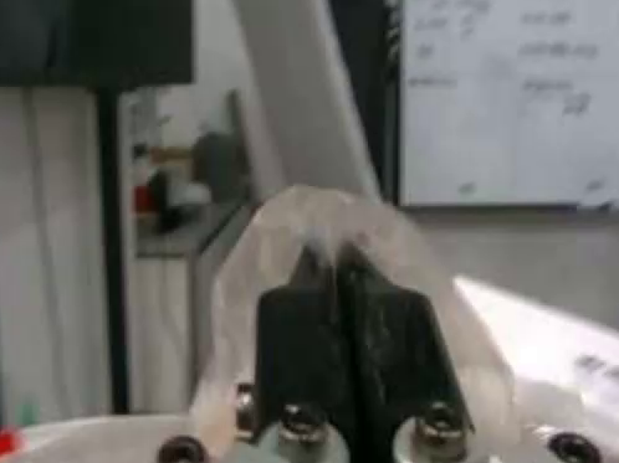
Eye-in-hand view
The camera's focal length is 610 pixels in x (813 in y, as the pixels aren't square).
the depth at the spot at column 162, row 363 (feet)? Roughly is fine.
6 feet.

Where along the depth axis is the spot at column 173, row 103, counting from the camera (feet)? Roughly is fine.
9 feet.

